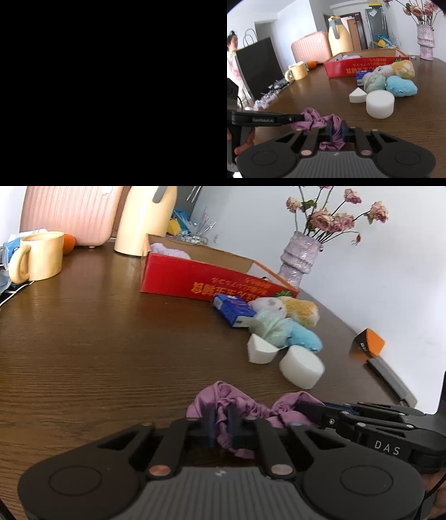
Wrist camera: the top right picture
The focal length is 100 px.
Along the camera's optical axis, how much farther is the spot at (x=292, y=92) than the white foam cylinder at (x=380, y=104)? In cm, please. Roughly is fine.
23 cm

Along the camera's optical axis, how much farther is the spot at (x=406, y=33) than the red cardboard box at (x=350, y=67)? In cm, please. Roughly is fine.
70 cm

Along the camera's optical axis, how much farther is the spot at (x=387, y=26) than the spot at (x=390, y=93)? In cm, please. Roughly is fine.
196 cm

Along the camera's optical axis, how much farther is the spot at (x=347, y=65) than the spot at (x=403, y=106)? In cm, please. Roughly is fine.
17 cm

